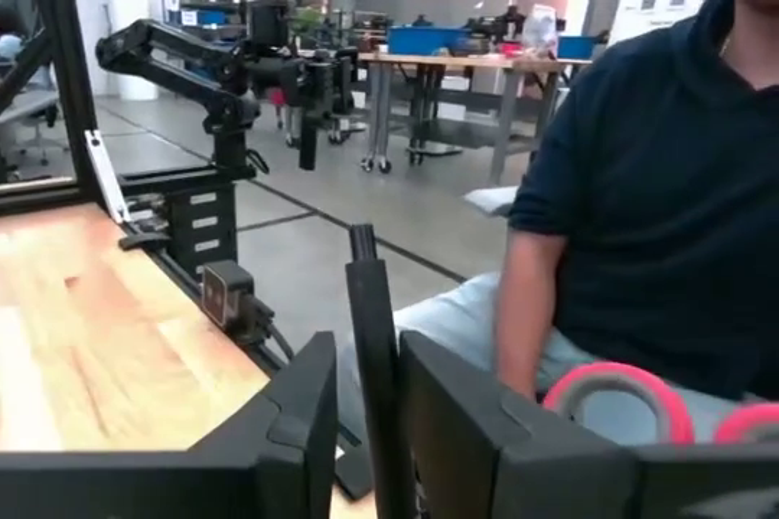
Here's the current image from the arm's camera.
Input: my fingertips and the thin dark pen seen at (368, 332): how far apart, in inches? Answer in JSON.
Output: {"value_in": 0.2}
